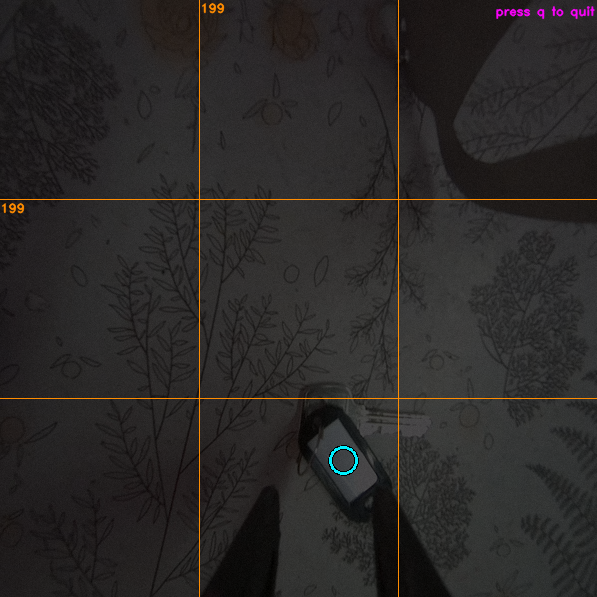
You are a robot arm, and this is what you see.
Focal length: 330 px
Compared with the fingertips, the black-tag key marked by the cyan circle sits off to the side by 0.7 centimetres to the right.
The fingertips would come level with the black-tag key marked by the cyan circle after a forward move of 2.8 centimetres.
